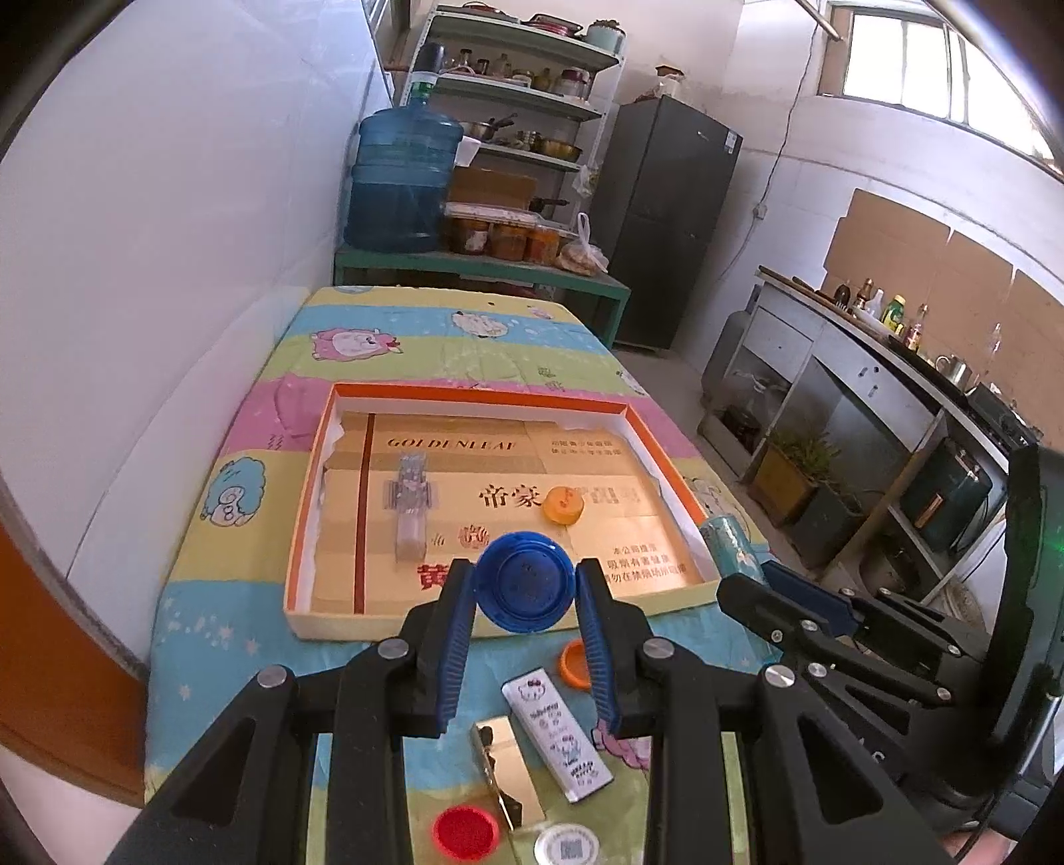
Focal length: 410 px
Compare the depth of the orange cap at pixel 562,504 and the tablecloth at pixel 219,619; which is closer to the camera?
the tablecloth
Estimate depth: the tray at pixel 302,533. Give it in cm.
22 cm
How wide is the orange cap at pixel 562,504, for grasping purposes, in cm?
3 cm
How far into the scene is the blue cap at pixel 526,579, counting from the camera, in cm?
12 cm
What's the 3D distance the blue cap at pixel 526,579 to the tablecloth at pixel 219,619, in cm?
20 cm
